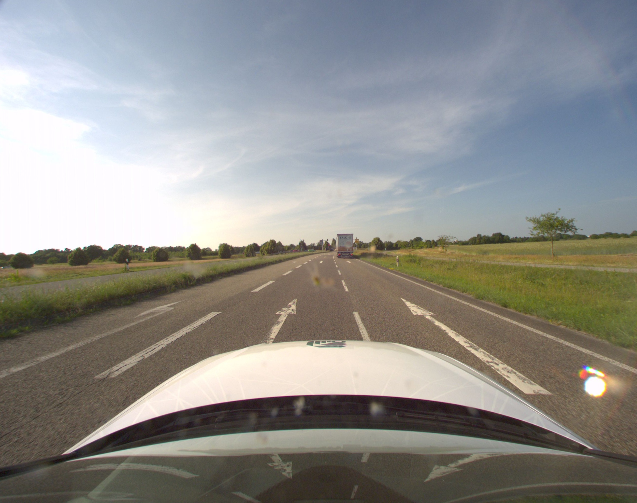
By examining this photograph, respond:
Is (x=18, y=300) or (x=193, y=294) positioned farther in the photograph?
(x=193, y=294)

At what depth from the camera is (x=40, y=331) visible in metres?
4.68

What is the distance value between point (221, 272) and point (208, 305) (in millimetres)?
8019

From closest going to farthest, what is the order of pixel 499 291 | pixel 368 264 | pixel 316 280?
pixel 499 291 → pixel 316 280 → pixel 368 264

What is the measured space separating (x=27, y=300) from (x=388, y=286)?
1039 cm

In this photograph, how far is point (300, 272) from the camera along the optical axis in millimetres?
15700

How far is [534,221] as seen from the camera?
23.5m

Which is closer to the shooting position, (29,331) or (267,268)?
(29,331)

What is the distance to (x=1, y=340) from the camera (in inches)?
167

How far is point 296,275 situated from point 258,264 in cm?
906

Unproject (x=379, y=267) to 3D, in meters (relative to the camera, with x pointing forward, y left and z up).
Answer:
(19.42, -4.61, -1.41)

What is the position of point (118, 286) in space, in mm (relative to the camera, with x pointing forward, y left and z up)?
(7738, 6637, -1170)

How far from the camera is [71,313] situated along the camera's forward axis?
573 cm

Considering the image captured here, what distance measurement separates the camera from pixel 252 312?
19.3 feet

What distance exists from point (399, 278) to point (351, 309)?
22.8 ft

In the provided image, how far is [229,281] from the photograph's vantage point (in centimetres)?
1187

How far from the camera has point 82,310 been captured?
593cm

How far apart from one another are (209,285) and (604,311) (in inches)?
497

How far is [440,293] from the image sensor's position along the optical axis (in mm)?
7994

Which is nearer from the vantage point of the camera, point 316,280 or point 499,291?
point 499,291

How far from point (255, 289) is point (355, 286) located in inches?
156

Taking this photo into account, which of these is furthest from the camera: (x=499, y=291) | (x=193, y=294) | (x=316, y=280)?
(x=316, y=280)

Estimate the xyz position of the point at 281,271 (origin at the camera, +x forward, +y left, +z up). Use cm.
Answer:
(1742, 304, -150)
